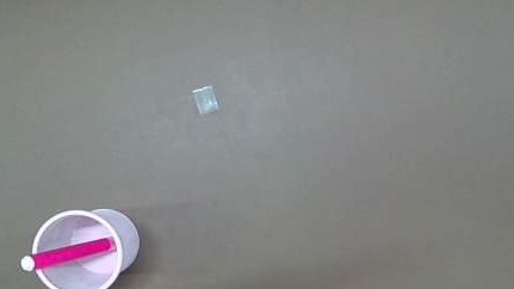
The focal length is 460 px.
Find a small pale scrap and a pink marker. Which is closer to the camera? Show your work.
Small pale scrap: pixel (204, 96), depth ≈ 55.3 cm
Pink marker: pixel (44, 259), depth ≈ 45.8 cm
Compare the depths: 45.8 < 55.3
Closer to the camera: pink marker
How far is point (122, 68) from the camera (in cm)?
54.6
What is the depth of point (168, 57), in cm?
54.7
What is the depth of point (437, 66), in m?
0.566
